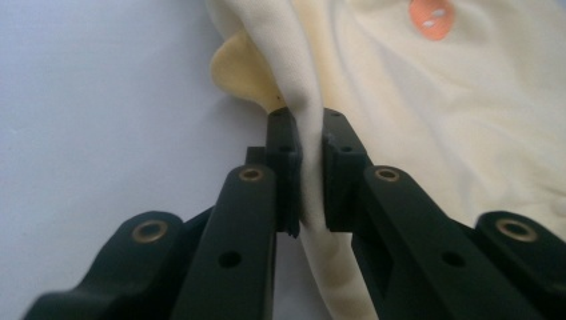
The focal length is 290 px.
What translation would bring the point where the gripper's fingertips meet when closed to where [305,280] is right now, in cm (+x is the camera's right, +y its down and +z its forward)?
(0.4, 5.0, 0.2)

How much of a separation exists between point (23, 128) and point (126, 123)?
3.4 cm

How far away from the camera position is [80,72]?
0.119m

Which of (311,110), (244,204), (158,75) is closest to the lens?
(244,204)

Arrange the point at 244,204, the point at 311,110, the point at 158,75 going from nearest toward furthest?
1. the point at 244,204
2. the point at 311,110
3. the point at 158,75

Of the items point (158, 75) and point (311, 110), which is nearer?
point (311, 110)

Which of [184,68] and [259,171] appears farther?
[184,68]

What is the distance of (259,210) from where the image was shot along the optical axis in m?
0.067

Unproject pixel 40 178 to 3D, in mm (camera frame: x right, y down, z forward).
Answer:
(-85, 6, 101)

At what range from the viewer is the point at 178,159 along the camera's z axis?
11.6cm

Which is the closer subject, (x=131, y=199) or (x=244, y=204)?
(x=244, y=204)

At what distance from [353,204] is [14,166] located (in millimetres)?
116

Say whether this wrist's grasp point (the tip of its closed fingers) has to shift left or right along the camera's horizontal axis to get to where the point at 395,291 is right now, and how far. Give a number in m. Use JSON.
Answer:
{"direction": "right", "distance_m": 0.020}

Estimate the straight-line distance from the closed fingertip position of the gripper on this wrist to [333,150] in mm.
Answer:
23

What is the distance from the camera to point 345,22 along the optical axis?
0.510 feet

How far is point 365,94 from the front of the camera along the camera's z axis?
140 mm

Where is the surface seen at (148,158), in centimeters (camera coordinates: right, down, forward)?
(-5.3, -0.1, 11.3)

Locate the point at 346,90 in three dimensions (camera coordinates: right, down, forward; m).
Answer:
(0.029, -0.033, 0.135)

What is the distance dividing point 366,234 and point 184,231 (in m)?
0.048

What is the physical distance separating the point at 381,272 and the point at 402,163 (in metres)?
0.071

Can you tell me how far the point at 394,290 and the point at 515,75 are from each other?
17.9 centimetres

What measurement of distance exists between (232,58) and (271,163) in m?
0.053

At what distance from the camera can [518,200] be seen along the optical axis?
0.137 meters

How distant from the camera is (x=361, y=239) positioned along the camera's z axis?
0.272ft

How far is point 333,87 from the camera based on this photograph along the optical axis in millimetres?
135

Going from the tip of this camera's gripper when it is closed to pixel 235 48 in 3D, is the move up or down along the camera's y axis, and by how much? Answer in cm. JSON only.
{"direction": "up", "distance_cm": 3.9}

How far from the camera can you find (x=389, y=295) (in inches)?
2.60
